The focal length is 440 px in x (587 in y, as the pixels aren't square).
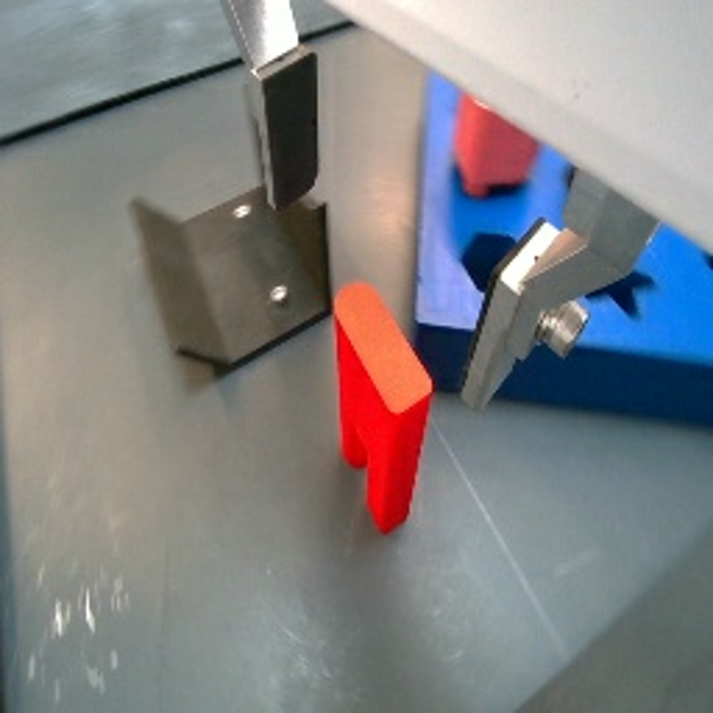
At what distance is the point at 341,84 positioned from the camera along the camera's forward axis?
448mm

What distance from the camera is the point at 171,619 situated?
0.225 meters

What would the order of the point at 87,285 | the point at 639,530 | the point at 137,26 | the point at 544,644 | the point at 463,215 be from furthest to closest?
the point at 137,26, the point at 87,285, the point at 463,215, the point at 639,530, the point at 544,644

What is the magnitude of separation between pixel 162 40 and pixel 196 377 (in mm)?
308

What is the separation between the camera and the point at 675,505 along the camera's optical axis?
248mm

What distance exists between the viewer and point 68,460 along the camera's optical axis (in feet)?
0.873

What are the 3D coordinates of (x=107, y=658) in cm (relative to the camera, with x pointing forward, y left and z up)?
(21.8, 12.1, -11.3)

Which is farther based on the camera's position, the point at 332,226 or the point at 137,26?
the point at 137,26

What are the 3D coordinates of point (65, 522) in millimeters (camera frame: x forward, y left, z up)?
(249, 163, -70)

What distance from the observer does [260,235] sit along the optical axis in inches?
13.44

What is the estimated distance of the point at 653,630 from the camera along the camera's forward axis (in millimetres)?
202

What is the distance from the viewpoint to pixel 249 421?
0.907 ft

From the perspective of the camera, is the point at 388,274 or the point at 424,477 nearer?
the point at 424,477

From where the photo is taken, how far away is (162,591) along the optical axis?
0.759 feet

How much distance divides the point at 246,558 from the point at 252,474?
0.122 feet

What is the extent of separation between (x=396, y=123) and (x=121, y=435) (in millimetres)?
315

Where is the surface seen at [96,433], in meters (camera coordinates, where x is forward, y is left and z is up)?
(0.274, 0.160, -0.035)

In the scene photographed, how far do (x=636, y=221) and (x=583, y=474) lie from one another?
0.683 feet

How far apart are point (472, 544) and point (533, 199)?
174 mm

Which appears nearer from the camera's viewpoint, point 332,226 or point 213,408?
point 213,408

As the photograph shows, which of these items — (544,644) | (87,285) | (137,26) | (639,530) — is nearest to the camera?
(544,644)

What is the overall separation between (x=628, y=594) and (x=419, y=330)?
0.498ft

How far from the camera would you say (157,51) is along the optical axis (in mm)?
441
